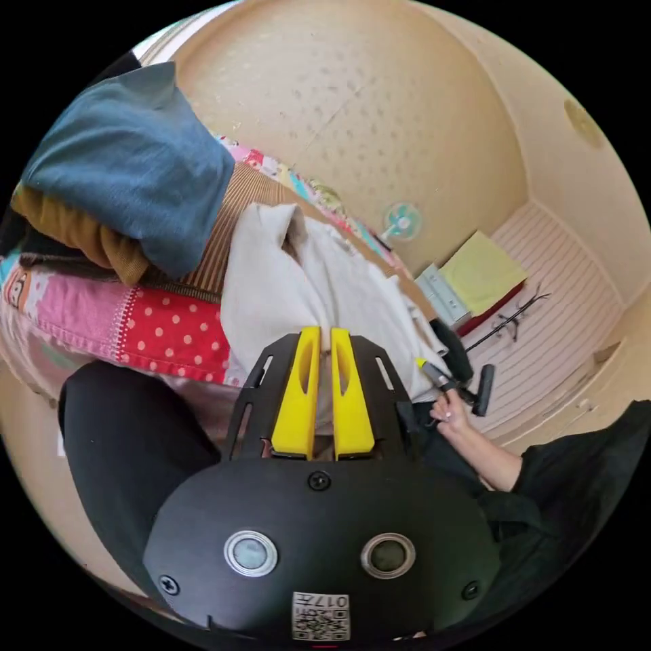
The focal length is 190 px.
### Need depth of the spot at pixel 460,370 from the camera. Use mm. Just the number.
783

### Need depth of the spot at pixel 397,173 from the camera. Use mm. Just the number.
1445

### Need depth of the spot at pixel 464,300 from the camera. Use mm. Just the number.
2172

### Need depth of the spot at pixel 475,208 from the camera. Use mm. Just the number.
1787

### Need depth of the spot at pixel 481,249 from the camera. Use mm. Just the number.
2028

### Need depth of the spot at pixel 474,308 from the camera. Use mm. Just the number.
2065

